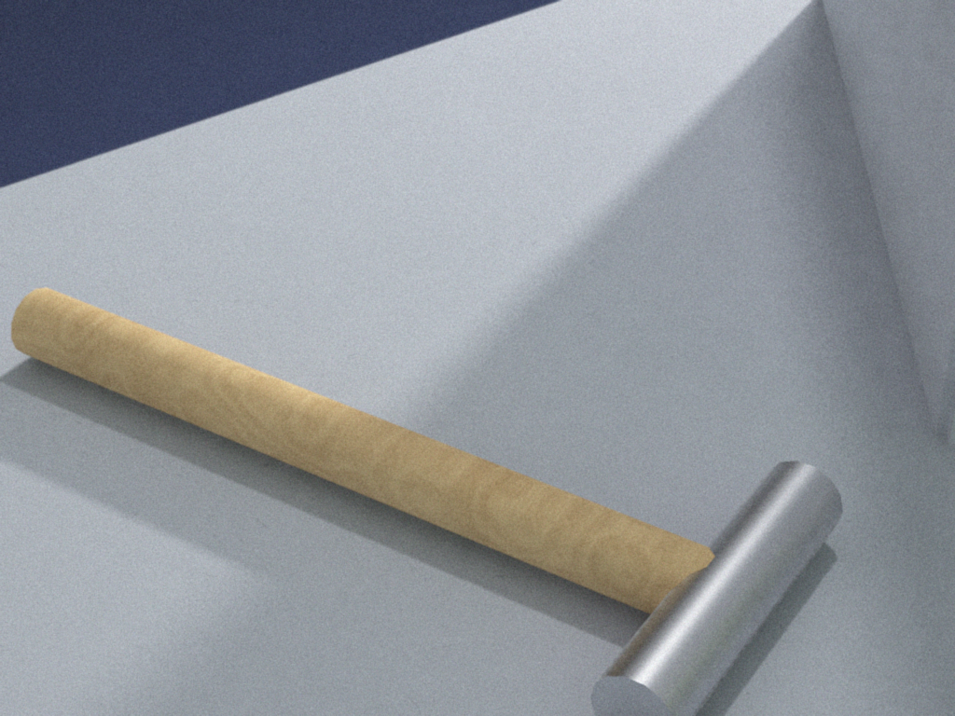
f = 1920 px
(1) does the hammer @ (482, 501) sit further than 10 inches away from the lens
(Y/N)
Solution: Y
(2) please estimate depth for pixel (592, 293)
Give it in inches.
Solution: 28.2 inches
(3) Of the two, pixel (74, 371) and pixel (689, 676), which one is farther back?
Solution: Pixel (74, 371)
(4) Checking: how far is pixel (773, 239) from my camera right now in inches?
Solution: 29.4 inches
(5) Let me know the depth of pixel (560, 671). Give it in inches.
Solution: 21.9 inches
